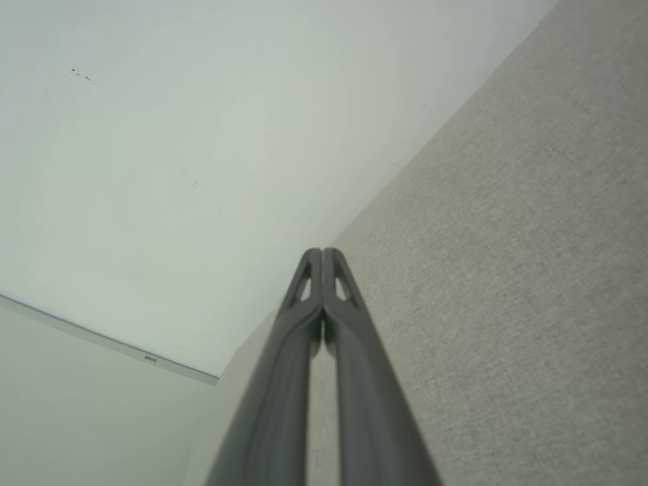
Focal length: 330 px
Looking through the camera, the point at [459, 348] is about 215 millimetres away.
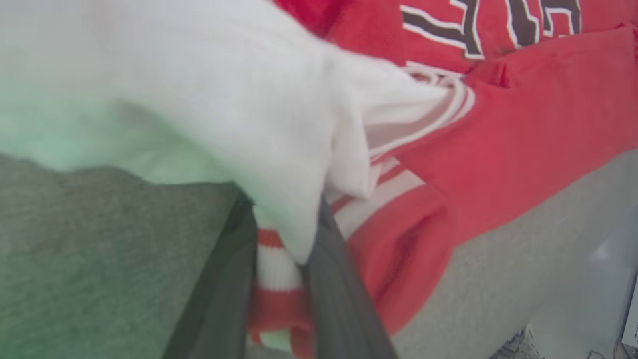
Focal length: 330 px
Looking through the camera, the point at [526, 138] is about 158 millimetres away.
